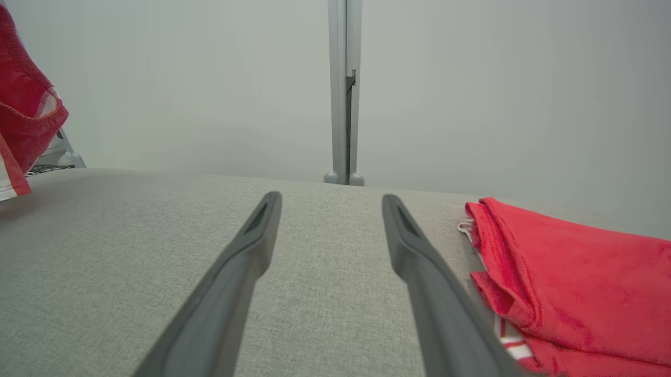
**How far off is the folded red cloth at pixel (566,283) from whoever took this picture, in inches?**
7.6 inches

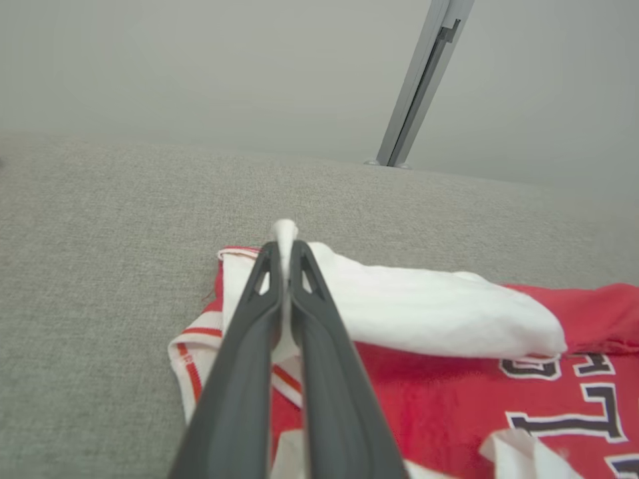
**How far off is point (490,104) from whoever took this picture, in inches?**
24.3 inches

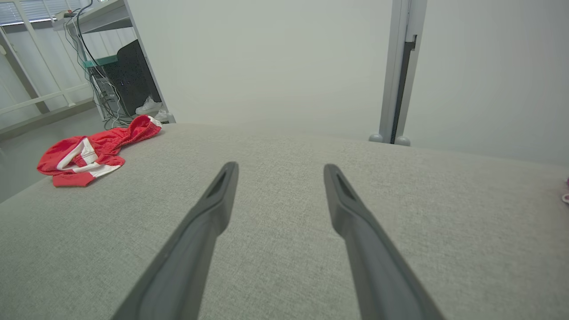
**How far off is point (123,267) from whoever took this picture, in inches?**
8.3 inches

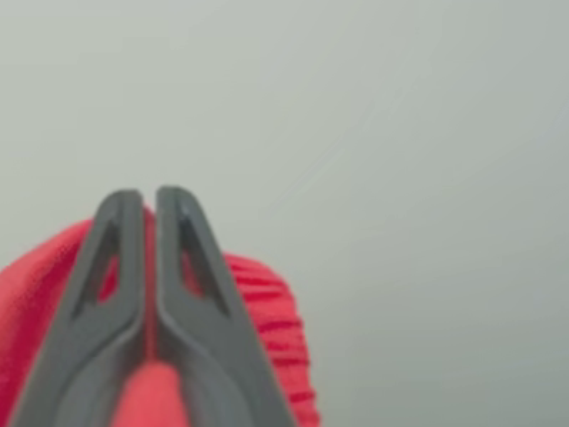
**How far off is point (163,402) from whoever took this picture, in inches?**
2.8 inches

